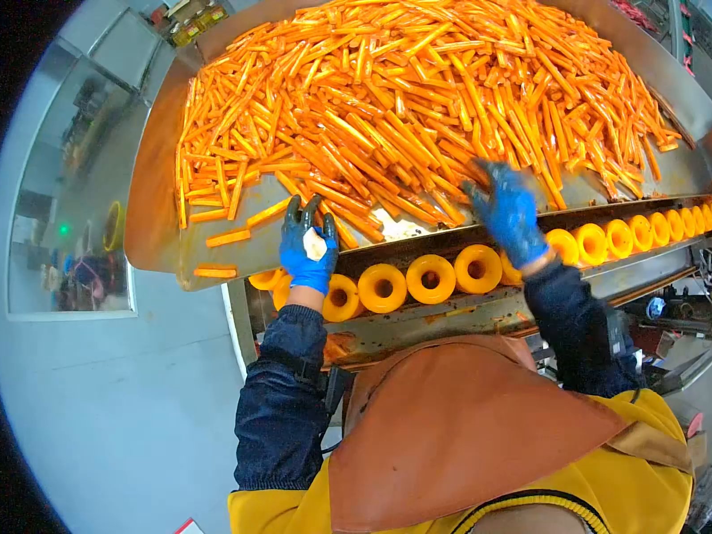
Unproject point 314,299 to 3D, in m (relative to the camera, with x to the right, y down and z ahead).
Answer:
(-0.065, 0.049, 0.416)

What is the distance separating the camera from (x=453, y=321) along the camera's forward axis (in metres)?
0.618

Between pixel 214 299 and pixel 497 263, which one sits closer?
pixel 497 263

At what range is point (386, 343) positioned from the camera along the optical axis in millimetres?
654

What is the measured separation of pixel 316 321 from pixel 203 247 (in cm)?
38.2

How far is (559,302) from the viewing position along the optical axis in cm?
27.2

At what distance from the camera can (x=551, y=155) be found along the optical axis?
38.1 cm

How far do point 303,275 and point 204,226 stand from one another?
332mm

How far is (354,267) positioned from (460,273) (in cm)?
35.8

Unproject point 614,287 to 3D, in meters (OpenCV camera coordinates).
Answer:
(0.739, 0.058, 0.530)

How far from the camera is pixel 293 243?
16.92 inches

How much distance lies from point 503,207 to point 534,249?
69 mm

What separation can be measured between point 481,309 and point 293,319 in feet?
1.473

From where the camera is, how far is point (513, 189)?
1.020 feet

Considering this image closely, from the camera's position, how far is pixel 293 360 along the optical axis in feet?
1.094

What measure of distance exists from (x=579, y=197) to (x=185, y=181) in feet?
2.917

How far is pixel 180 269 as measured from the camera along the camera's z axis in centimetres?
57.3

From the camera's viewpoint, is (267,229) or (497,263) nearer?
(497,263)

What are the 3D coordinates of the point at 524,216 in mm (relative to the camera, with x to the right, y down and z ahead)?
(219, -69, 308)

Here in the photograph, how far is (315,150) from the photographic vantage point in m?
0.464

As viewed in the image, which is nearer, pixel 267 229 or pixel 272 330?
pixel 272 330
